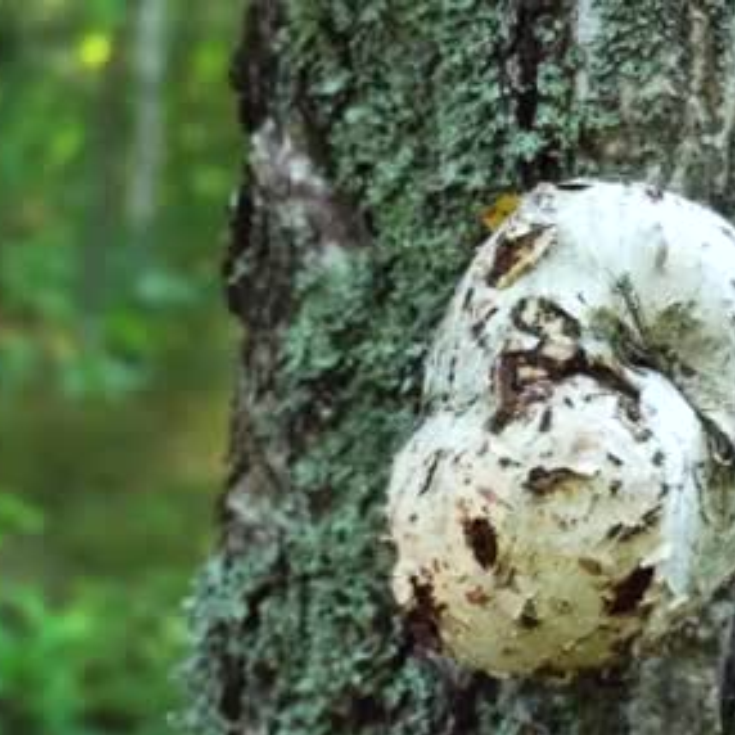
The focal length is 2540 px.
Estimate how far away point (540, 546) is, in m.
0.78
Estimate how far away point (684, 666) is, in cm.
90.5
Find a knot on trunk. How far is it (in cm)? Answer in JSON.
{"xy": [600, 427], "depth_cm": 78.2}
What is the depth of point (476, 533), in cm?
78.1
